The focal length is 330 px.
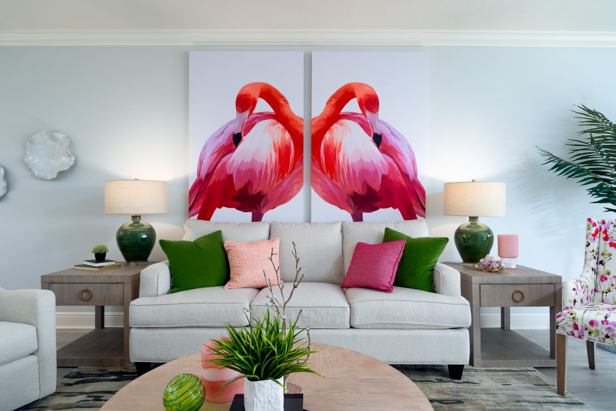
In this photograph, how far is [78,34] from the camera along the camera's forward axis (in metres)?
2.93

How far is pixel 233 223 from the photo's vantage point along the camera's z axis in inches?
104

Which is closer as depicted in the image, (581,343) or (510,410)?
(510,410)

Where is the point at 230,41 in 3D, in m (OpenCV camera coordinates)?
(-0.69, -1.45, 2.96)

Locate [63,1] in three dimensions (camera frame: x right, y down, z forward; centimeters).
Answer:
(-183, -152, 250)

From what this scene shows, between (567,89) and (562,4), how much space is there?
0.77m

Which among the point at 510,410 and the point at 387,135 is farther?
the point at 387,135

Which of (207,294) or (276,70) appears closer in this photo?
(207,294)

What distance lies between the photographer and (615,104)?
297 centimetres

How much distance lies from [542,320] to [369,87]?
2.54m

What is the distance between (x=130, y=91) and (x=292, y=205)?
176 centimetres

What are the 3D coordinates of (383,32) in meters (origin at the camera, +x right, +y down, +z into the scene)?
(0.66, -1.51, 2.92)

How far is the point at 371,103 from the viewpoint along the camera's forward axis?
9.64ft

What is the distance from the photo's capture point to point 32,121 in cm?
295

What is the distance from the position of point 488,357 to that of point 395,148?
1.71m

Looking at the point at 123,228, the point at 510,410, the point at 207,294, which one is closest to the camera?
the point at 510,410

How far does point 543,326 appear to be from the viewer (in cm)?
292

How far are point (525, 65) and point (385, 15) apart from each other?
138 cm

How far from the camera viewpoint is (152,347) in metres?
2.00

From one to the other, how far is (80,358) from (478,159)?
341 centimetres

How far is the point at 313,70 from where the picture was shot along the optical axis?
2.93 meters

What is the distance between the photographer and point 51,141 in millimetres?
2910

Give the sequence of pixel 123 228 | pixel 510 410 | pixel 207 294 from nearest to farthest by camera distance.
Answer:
pixel 510 410 < pixel 207 294 < pixel 123 228
